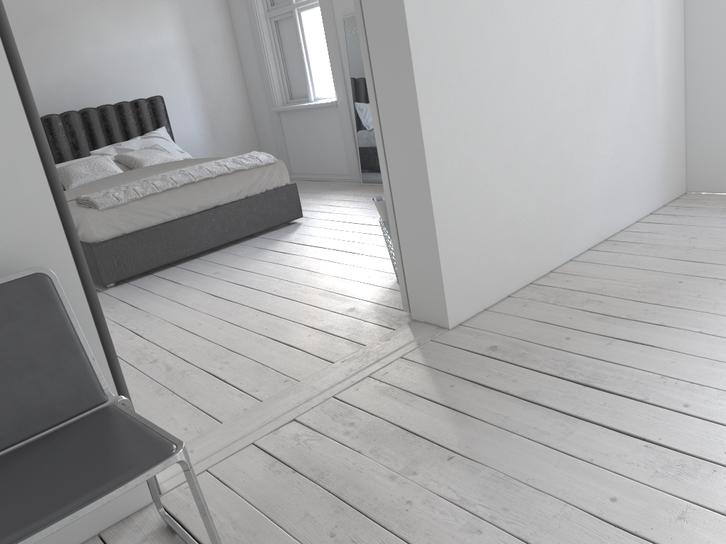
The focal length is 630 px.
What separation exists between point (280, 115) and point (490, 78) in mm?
4778

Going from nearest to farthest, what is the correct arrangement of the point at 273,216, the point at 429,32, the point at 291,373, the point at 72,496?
the point at 72,496 < the point at 429,32 < the point at 291,373 < the point at 273,216

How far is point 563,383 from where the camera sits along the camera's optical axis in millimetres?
2105

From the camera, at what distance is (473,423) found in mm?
1967

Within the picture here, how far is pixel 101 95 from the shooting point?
20.9 feet

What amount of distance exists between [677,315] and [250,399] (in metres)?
1.67

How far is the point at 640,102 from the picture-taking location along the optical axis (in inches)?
137

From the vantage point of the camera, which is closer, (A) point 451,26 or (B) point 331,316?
(A) point 451,26

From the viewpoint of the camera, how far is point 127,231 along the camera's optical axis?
4185mm

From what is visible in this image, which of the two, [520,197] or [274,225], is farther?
[274,225]

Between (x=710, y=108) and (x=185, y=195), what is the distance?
3.40 m

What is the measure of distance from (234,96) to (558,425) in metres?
6.33

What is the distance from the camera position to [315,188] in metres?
6.47

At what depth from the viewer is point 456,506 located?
1.62 meters

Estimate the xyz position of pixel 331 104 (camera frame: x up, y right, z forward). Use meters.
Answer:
(1.63, -0.31, 6.21)

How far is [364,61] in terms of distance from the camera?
252 cm

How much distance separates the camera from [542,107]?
2.88m

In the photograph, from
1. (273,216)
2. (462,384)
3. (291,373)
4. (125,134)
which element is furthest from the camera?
(125,134)

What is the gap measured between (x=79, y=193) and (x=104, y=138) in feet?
4.92

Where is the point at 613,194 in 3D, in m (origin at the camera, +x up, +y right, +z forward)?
(0.41, 1.36, 3.41)

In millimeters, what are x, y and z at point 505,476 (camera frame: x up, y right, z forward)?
(-561, 387, 1705)

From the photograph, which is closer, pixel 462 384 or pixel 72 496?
pixel 72 496

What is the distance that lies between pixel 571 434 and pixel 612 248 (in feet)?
5.50
